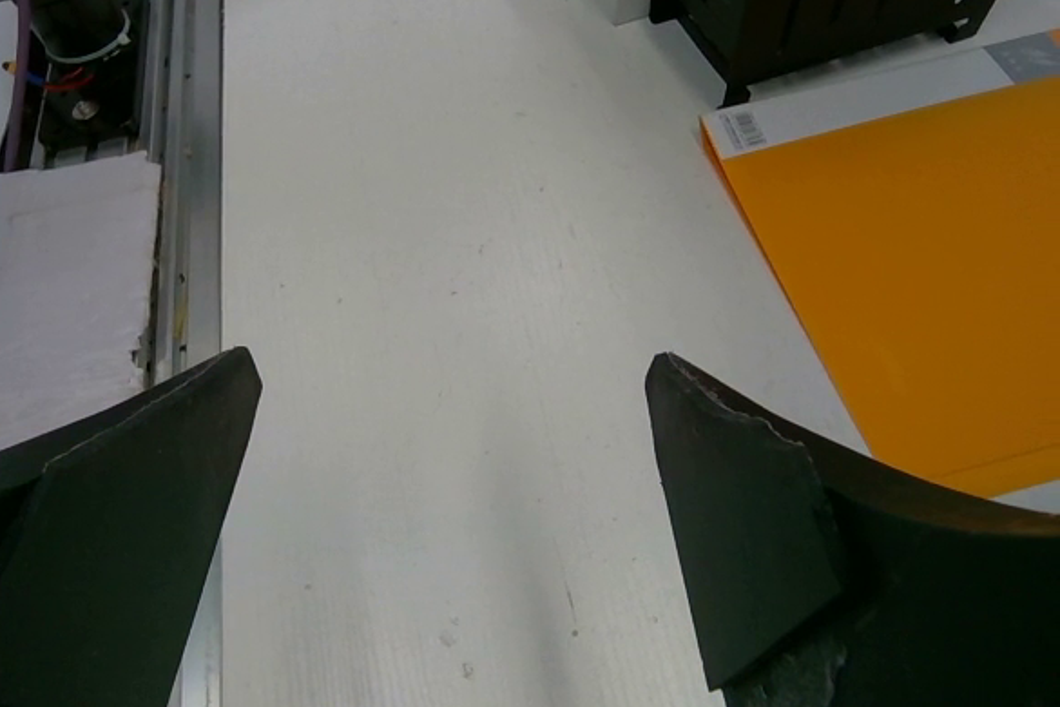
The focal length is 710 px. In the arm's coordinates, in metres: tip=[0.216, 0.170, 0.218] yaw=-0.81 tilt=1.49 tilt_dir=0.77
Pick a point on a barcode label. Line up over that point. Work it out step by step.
Barcode label: pixel (747, 136)
Spot straight below the gripper: (496, 587)
Error right in the image ≈ 0.154 m
Error up in the image ≈ 0.251 m
Image right, in the arm's axes = (cos(yaw), sin(yaw)) = (cos(-0.81), sin(-0.81)) = (0.689, -0.724)
Image up, in the arm's axes = (-sin(yaw), cos(yaw)) = (0.724, 0.689)
Move = error right · image right + error up · image up = 0.154 · (0.689, -0.724) + 0.251 · (0.724, 0.689) = (0.288, 0.061) m
Target = tip + move = (0.216, 0.170) + (0.288, 0.061) = (0.504, 0.231) m
Distance to move = √(0.288² + 0.061²) = 0.294 m
Lined up before the move (within 0.02 m)? 0.294 ≥ 0.02, so no
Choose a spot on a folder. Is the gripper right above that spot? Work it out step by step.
Folder: pixel (905, 227)
Spot straight below the gripper: (496, 587)
Error right in the image ≈ 0.228 m
Error up in the image ≈ 0.183 m
Image right, in the arm's axes = (cos(yaw), sin(yaw)) = (cos(-0.81), sin(-0.81)) = (0.689, -0.724)
Image up, in the arm's axes = (-sin(yaw), cos(yaw)) = (0.724, 0.689)
Move = error right · image right + error up · image up = 0.228 · (0.689, -0.724) + 0.183 · (0.724, 0.689) = (0.290, -0.039) m
Target = tip + move = (0.216, 0.170) + (0.290, -0.039) = (0.506, 0.131) m
Distance to move = √(0.290² + (-0.039)²) = 0.293 m
Lined up (within 0.02 m)? 0.293 ≥ 0.02, so no
